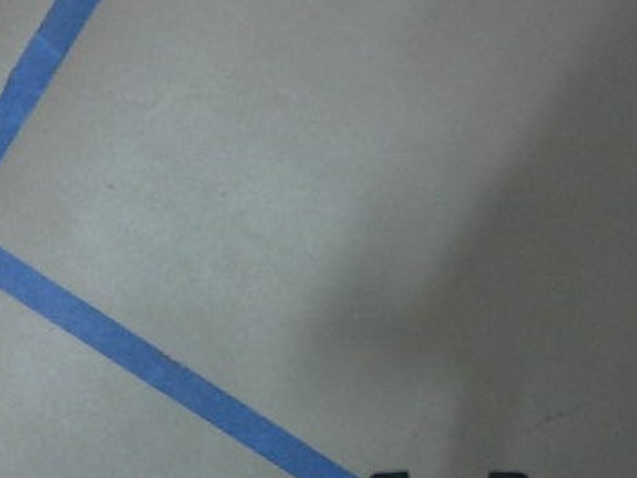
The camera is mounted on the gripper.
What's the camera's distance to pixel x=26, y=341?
It's about 24.2 cm away.
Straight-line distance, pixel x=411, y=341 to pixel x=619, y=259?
Estimated: 6.2 cm.
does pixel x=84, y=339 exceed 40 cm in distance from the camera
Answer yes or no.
no
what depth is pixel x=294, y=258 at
Approximately 23.3 cm.
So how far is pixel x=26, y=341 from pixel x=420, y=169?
~12.0 cm
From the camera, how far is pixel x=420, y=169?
Around 22.7 cm.
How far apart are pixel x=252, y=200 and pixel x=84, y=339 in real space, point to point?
6.2 cm or so.
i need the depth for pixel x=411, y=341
Somewhere near 23.4 cm.
